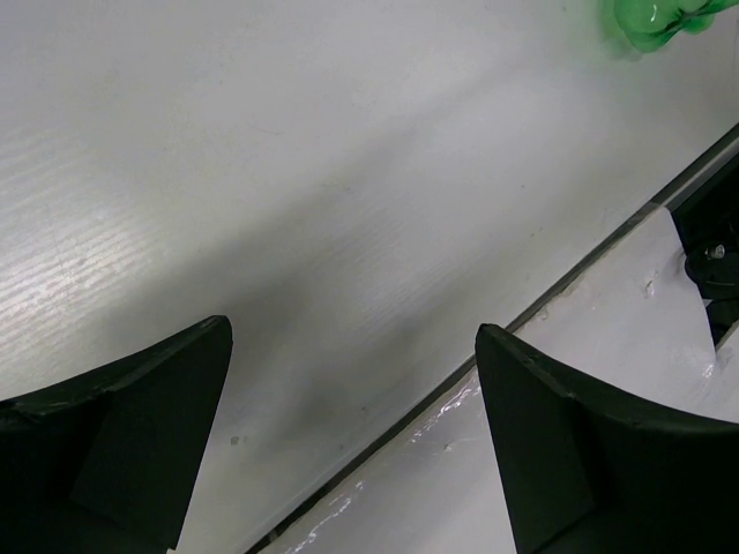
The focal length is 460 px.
Query: Determine the distance from the surface at (66, 191) to the surface at (308, 336).
Result: around 11.3 centimetres
Query: Camera-to-surface at (159, 294) range?
Result: around 18.5 centimetres
Query: The surface at (66, 191) or the surface at (308, 336): which one is farther away from the camera?
Result: the surface at (308, 336)
Query: How far away from the viewer does the surface at (303, 95) sit?
Result: around 20.9 centimetres
